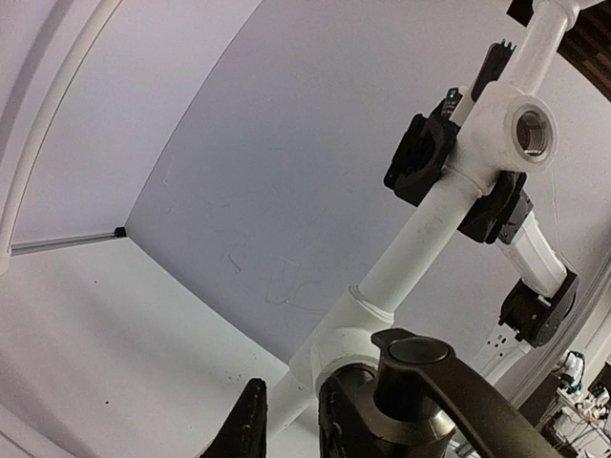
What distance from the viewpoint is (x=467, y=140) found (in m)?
0.152

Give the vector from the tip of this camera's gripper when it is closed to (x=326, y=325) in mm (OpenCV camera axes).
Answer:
(16, 3, 75)

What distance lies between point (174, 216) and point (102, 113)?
30.3cm

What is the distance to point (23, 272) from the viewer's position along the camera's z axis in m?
0.394

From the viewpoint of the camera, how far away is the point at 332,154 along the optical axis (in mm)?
649

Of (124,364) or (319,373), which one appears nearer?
(319,373)

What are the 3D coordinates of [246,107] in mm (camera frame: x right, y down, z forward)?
(-111, -255, 676)

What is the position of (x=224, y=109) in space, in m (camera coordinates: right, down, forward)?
(-0.163, -0.256, 0.686)

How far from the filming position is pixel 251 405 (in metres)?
0.074

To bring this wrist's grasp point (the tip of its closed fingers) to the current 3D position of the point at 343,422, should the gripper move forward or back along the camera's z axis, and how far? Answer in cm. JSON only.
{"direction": "back", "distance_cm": 2.6}

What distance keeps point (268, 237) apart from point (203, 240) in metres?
0.154

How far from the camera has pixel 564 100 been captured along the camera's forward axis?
52.4 cm

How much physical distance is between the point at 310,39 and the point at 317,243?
0.449m

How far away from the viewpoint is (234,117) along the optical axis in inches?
26.87

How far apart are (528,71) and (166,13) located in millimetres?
572

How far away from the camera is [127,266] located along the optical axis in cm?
61.9

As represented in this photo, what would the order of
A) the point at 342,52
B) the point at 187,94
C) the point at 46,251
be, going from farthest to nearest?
1. the point at 187,94
2. the point at 342,52
3. the point at 46,251

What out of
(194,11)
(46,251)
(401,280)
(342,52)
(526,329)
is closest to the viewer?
(401,280)

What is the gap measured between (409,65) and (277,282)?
1.787 feet

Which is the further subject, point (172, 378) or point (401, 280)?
point (172, 378)

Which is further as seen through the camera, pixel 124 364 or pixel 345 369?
pixel 124 364

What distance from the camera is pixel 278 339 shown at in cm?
69.4

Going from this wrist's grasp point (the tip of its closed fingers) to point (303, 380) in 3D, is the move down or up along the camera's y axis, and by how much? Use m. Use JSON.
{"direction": "down", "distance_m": 0.037}

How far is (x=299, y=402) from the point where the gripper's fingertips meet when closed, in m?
0.098

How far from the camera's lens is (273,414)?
181 millimetres

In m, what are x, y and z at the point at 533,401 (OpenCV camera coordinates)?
(1.106, 0.833, 1.084)

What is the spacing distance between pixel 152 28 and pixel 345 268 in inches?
23.53
